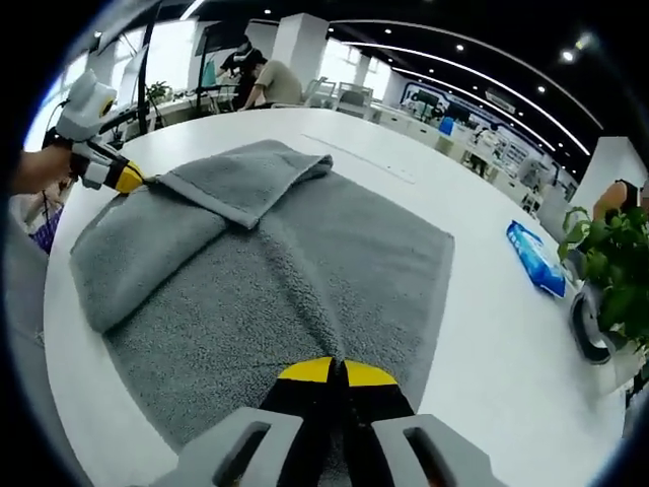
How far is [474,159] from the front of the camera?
345.0 centimetres

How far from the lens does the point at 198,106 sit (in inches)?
44.56

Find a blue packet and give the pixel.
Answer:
(534, 259)

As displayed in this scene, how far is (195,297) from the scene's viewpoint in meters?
0.12

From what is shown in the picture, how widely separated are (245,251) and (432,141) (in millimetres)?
2400

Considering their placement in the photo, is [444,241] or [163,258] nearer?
[163,258]

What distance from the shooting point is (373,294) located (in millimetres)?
156

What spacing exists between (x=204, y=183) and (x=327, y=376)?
18.4cm

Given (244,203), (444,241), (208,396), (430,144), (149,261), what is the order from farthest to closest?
(430,144) → (444,241) → (244,203) → (149,261) → (208,396)

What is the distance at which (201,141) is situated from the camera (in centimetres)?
34.0

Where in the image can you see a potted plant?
(608, 273)

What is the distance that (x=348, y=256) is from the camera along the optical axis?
177mm

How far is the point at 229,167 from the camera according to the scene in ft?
0.60

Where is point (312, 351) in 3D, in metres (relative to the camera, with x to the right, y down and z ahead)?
(-0.012, 0.053, 0.115)

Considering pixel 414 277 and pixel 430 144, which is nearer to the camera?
pixel 414 277

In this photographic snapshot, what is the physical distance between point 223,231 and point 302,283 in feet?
0.27

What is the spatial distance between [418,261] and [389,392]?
0.473 ft

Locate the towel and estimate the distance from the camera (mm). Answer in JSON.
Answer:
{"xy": [304, 264], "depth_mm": 155}

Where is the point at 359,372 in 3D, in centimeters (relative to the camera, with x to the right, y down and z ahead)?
(1.2, 5.3, 9.0)

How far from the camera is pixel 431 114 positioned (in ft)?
11.56
